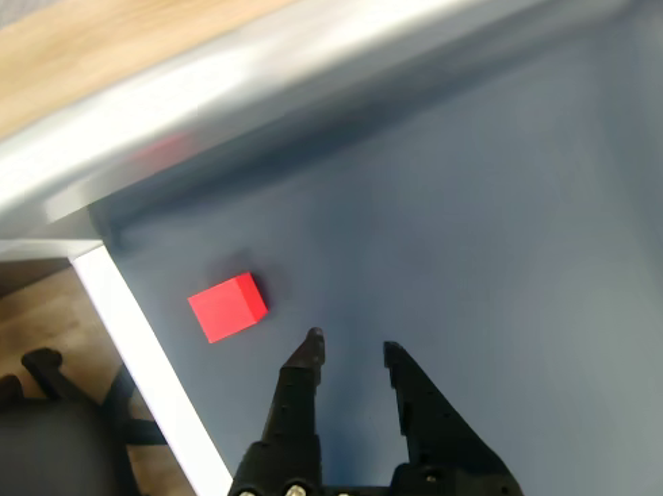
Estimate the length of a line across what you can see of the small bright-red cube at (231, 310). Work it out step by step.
Real span ≈ 3.0 cm
Endpoints: (219, 283), (240, 330)
Span in pixels = √((240 − 219)² + (330 − 283)²) = 51 px
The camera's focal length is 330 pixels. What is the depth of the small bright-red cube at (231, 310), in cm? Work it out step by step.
Depth = focal length × real span ÷ span in pixels = 330 × 3.0 ÷ 51 = 19.4 cm
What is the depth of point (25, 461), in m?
0.65
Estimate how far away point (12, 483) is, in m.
0.64
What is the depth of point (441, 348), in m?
0.24
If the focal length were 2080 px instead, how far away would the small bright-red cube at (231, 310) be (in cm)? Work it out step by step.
Depth = focal length × real span ÷ span in pixels = 2080 × 3.0 ÷ 51 = 122.4 cm
